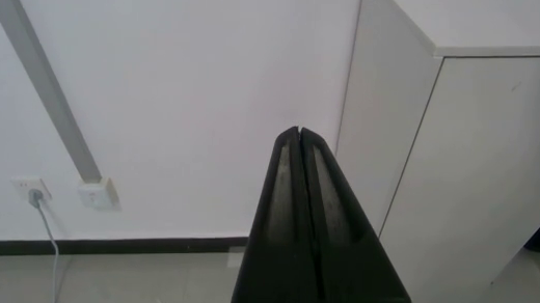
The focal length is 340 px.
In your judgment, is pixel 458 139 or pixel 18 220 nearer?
pixel 458 139

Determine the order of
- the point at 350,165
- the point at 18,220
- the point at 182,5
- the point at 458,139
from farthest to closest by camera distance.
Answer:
the point at 18,220 > the point at 350,165 > the point at 182,5 > the point at 458,139

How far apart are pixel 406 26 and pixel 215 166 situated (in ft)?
1.924

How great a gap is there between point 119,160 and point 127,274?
43.2 cm

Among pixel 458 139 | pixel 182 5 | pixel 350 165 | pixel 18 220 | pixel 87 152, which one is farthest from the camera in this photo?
pixel 18 220

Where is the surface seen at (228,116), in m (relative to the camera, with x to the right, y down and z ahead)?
(-0.095, -0.080, 0.775)

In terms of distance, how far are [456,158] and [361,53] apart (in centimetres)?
26.6

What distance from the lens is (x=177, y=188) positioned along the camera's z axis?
927 mm

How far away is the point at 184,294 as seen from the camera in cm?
102.8

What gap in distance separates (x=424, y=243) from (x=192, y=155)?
0.554 metres

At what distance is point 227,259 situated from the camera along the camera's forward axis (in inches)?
43.34

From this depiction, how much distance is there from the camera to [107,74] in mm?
697

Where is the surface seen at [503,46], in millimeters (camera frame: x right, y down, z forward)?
(240, -108, 344)

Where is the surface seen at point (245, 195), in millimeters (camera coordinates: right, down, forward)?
(-71, 124, 955)

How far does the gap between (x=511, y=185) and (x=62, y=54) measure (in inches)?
32.53

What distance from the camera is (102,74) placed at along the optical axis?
69.7 centimetres

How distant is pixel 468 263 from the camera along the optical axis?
2.130ft

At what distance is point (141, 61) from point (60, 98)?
20.7 centimetres

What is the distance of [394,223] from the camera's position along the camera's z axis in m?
0.539

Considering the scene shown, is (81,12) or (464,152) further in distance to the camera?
(81,12)

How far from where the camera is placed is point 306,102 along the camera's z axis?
2.477 ft

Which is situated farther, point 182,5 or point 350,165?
point 350,165

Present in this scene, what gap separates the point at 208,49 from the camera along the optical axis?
670 millimetres
